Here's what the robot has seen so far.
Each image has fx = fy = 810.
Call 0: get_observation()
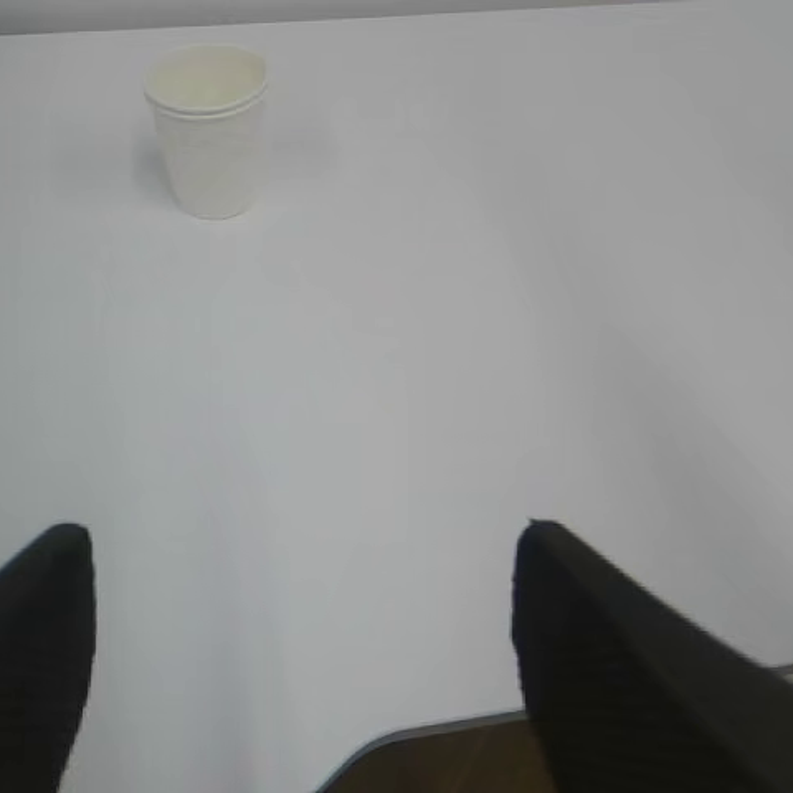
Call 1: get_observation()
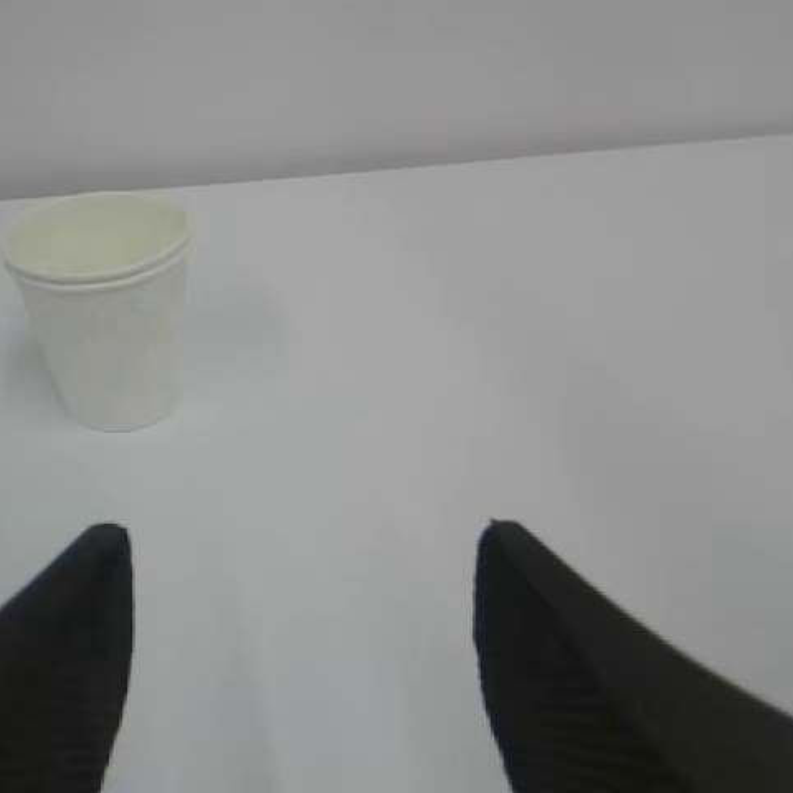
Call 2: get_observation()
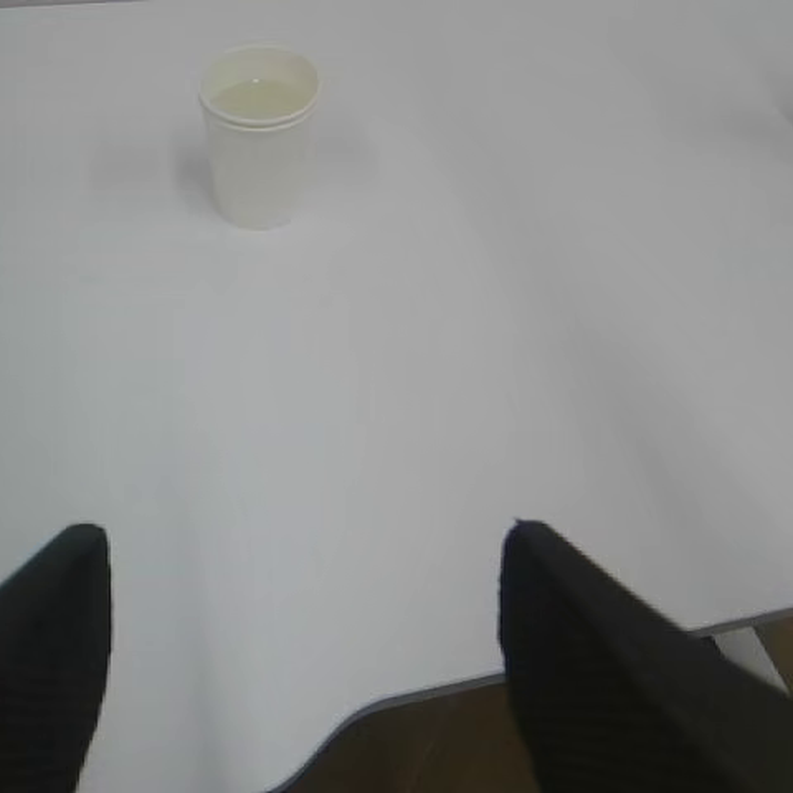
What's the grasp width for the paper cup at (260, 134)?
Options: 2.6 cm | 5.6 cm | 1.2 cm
5.6 cm
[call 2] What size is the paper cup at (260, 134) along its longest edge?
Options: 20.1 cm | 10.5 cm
10.5 cm
